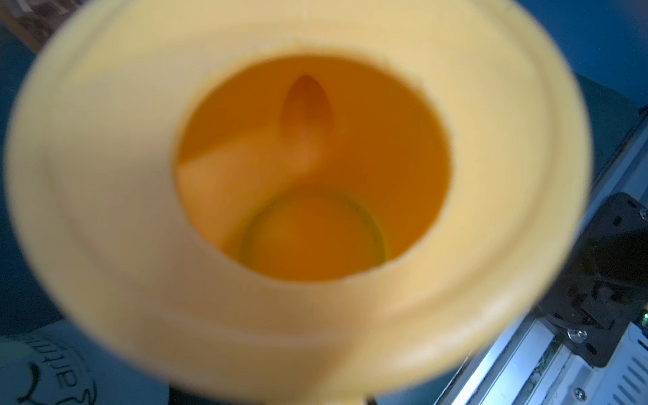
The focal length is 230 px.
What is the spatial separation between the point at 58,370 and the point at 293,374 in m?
0.172

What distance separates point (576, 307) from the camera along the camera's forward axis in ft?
0.707

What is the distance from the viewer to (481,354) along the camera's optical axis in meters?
0.214

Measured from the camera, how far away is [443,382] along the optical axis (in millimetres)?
206

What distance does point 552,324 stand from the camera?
0.216m

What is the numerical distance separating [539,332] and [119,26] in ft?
1.125

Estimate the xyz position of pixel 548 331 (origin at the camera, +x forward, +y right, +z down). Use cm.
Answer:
(22.1, 22.3, 10.8)

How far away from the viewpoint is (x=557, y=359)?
0.701 ft

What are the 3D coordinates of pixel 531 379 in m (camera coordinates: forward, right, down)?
(0.208, 0.195, 0.143)

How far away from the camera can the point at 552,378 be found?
0.209 m

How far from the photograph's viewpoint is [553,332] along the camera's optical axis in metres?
0.219

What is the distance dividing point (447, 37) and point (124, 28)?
0.070 m

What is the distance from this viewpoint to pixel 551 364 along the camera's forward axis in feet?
0.697

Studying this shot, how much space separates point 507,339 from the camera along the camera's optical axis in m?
0.218

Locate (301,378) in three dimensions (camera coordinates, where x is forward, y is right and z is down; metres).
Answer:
(0.042, -0.003, 0.029)
